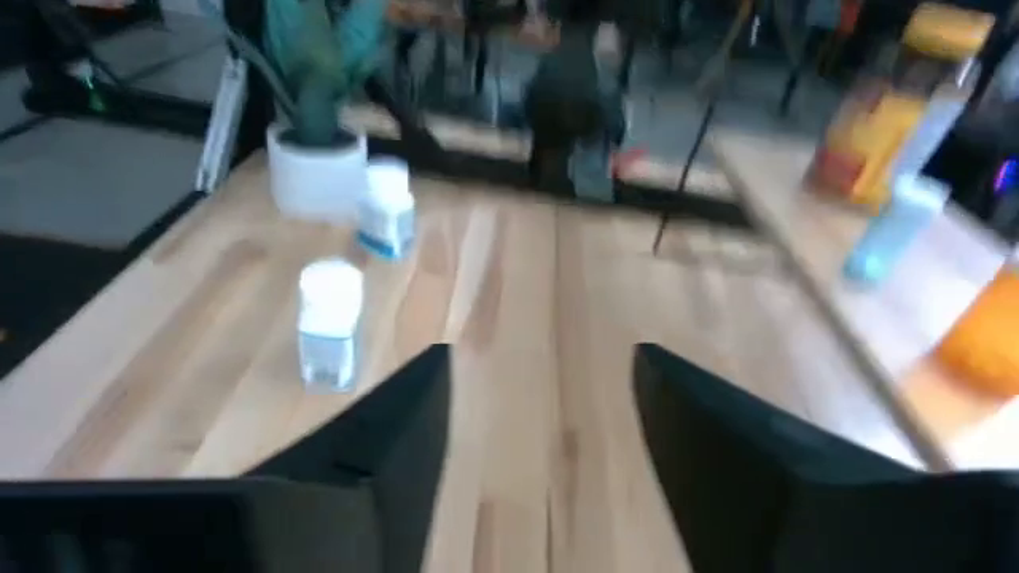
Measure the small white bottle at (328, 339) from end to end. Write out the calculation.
Actual size ~ 9.7 cm
Edges: (327, 390), (332, 258)
Size in the image = sqrt((332 - 327)**2 + (390 - 258)**2) = 132 px
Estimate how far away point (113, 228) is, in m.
1.913
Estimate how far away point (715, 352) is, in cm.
47.9
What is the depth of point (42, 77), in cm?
61.3
